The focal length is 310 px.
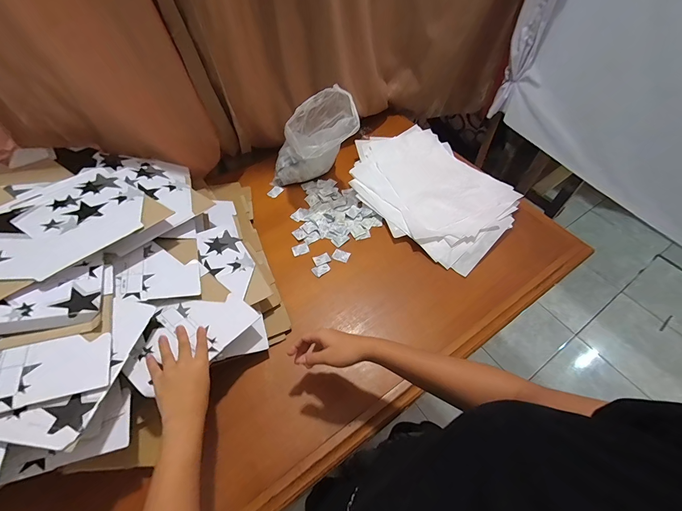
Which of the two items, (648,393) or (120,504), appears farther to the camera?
(648,393)

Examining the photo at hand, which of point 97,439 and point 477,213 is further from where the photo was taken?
point 477,213

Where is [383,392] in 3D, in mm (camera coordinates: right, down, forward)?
(79, 258, 578)

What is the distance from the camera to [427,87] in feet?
3.360

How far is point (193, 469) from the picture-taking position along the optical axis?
35.4 centimetres

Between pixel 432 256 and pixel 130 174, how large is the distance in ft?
2.251

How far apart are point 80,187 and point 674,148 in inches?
54.86

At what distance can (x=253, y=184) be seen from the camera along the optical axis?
0.896 m

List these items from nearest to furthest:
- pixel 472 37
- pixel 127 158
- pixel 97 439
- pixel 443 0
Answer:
pixel 97 439
pixel 127 158
pixel 443 0
pixel 472 37

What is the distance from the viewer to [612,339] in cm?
143.4

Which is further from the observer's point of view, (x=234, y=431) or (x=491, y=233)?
(x=491, y=233)

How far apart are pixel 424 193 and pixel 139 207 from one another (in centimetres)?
65.0

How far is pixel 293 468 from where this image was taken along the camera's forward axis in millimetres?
512

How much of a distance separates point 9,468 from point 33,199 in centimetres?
41.0

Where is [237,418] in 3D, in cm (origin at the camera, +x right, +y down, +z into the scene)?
(-18.1, 28.3, 53.5)

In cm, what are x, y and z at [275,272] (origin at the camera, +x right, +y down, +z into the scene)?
(-15.1, 3.8, 70.4)

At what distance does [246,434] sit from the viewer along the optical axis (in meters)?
0.527

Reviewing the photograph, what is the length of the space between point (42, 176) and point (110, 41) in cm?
29.9

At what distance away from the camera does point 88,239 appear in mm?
489

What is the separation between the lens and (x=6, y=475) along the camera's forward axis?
0.378 metres

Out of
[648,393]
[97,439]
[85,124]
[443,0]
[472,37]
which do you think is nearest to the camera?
[97,439]

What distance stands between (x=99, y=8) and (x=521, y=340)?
1.717m

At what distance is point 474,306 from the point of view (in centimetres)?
68.1
